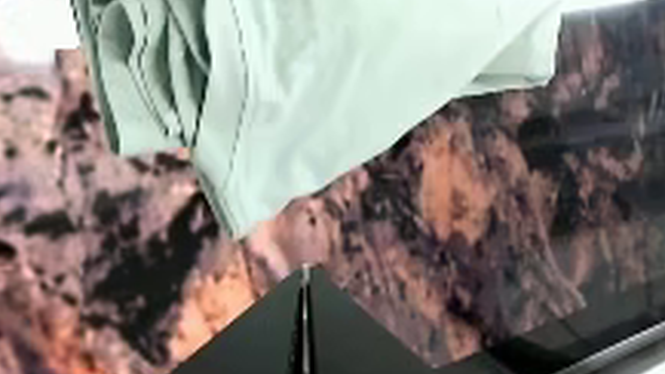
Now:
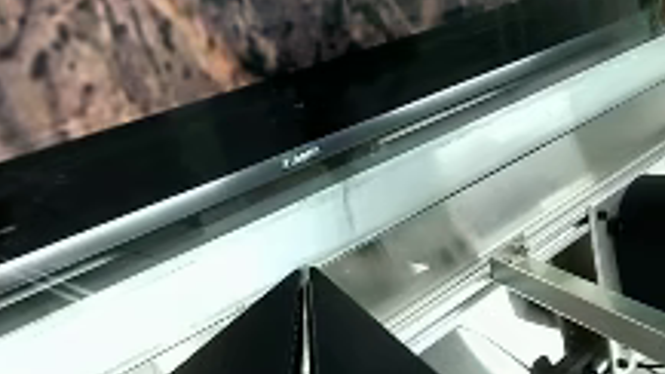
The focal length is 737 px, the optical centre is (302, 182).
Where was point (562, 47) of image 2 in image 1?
out of view
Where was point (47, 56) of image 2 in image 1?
hidden
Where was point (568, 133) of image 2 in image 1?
out of view
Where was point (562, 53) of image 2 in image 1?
out of view
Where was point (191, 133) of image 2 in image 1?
hidden
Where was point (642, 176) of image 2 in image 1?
out of view
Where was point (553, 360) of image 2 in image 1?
out of view
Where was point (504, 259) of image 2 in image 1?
out of view
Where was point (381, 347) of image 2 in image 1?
on the gripper
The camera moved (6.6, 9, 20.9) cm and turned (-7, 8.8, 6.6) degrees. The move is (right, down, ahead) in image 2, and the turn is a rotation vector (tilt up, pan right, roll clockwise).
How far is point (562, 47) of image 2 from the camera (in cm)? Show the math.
Same point in image 1: out of view, so can't triangulate
Depth by eye ≈ 60.0 cm
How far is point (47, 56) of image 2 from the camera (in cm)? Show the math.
Same point in image 1: hidden, so can't triangulate
Depth by eye ≈ 35.6 cm
